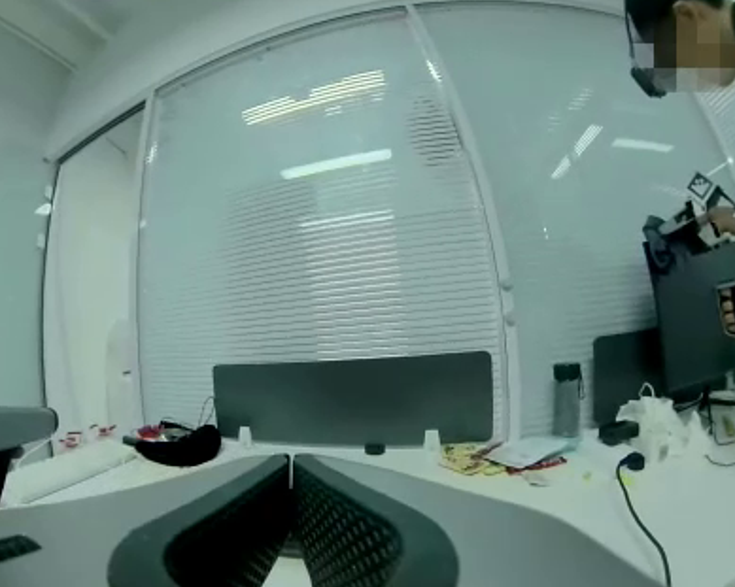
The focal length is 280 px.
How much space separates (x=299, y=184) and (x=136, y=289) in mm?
738

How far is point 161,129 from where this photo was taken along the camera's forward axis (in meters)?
1.009

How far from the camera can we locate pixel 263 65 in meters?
1.013

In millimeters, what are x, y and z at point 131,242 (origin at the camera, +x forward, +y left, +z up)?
(894, 929, 226)

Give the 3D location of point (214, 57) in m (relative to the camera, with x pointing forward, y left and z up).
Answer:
(0.996, 0.632, 1.119)

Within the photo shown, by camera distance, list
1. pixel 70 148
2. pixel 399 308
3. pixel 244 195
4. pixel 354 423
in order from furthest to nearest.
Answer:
pixel 70 148
pixel 244 195
pixel 399 308
pixel 354 423

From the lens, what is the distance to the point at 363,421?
2.380ft

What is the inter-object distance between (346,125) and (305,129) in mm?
148

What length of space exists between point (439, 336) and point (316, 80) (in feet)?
3.374

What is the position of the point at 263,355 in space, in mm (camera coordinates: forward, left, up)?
(815, 312, -191)

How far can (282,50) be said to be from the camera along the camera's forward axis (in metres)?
1.021

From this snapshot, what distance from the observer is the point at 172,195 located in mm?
936

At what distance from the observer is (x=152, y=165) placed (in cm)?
97.6

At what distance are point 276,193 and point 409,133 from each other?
47.8 centimetres

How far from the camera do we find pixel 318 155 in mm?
911

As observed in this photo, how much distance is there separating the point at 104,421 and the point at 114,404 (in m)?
0.222

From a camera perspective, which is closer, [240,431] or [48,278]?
[240,431]

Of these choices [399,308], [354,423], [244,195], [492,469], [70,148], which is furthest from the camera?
[70,148]

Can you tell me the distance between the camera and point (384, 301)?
817 mm

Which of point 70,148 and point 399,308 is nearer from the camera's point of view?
point 399,308

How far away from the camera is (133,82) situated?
104.8 centimetres

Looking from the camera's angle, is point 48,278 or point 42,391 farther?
point 48,278

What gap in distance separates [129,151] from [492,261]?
1644 millimetres
